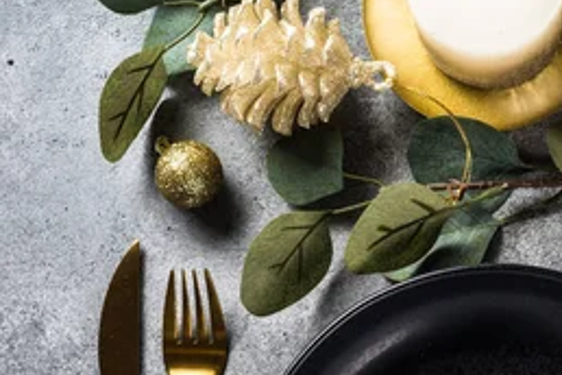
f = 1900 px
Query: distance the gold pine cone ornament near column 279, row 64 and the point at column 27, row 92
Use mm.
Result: 169 mm
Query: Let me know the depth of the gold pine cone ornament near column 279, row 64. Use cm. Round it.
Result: 84 cm
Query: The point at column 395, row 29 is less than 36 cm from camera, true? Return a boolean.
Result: False
